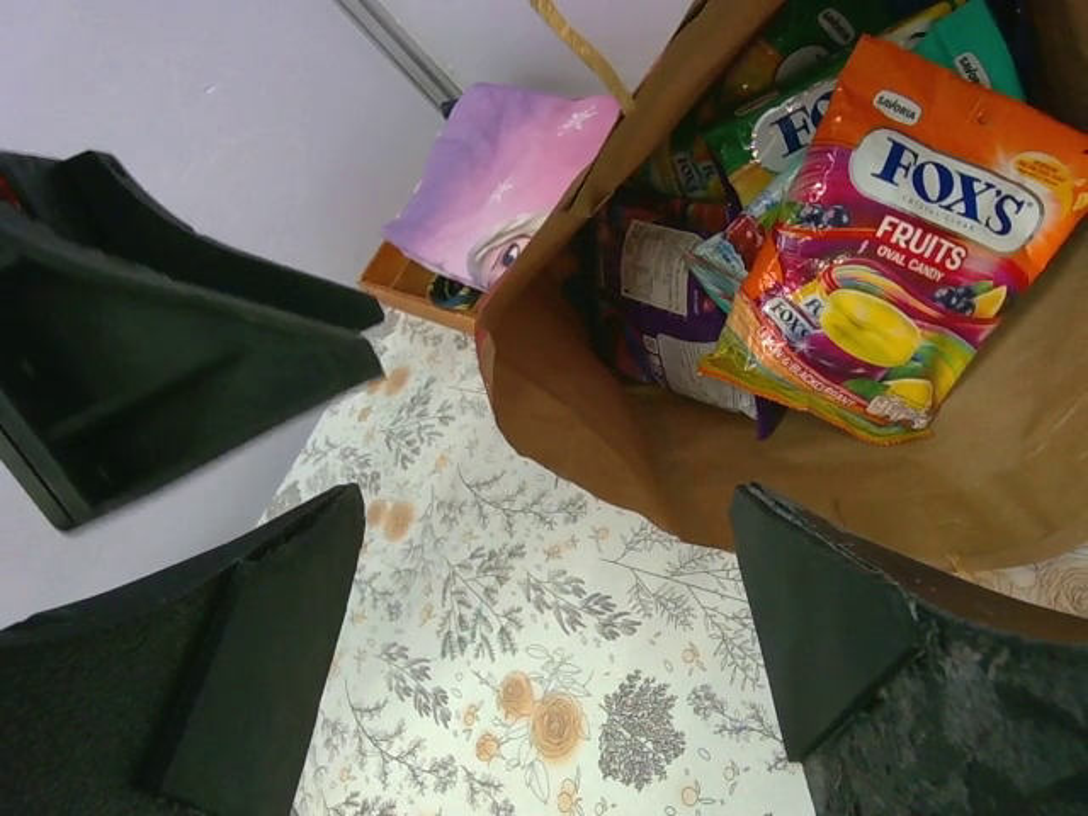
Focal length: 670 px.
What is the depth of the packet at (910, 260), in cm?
33.2
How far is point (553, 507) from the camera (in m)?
0.509
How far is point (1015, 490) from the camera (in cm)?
31.5
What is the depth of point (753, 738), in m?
0.346
